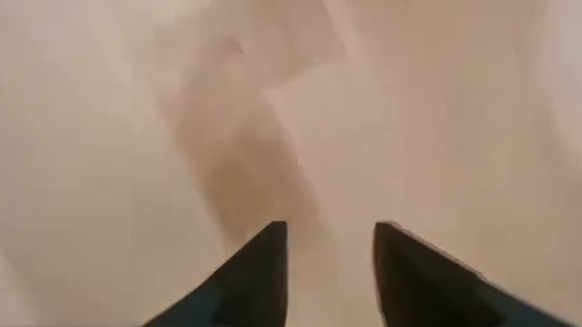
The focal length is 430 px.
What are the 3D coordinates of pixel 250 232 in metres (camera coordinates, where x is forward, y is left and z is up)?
(0.210, 0.020, -0.034)

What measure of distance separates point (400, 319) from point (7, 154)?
180 mm

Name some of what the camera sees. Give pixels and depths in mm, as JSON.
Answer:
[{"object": "pale wooden counter", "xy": [77, 92], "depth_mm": 190}]

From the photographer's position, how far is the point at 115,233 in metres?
0.196

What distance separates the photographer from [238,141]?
20.6cm

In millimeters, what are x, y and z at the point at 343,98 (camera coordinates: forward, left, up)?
(216, -27, 33)

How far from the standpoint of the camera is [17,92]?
18.5 centimetres

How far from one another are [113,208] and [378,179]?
13.1 cm

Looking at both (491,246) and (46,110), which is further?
(491,246)

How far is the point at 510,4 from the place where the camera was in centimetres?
23.3

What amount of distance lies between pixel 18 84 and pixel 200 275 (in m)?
0.118

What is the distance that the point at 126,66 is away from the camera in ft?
0.635

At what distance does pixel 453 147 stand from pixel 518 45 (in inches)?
2.73

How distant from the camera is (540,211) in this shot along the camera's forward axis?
245mm

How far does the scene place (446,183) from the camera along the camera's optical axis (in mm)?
231

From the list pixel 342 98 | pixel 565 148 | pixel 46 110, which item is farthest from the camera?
pixel 565 148

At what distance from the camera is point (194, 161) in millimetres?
202

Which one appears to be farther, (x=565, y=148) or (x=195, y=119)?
(x=565, y=148)
